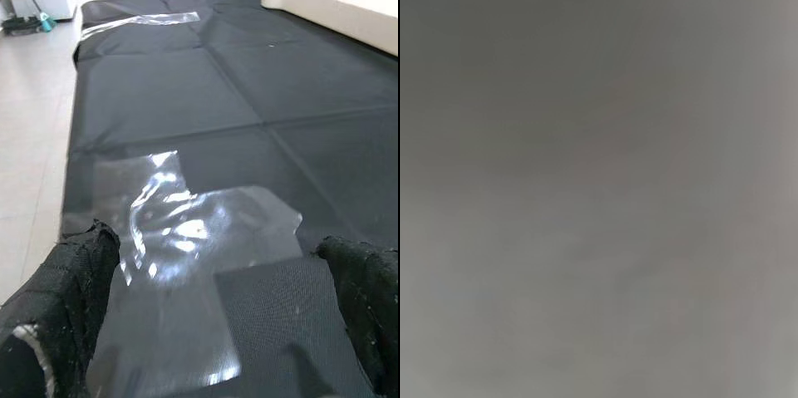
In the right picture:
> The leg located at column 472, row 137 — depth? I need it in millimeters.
43
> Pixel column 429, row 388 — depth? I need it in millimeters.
55
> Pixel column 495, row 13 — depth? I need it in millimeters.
39
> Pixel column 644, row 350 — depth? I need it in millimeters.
52
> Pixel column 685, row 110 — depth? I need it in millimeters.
42
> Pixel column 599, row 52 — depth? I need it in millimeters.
40
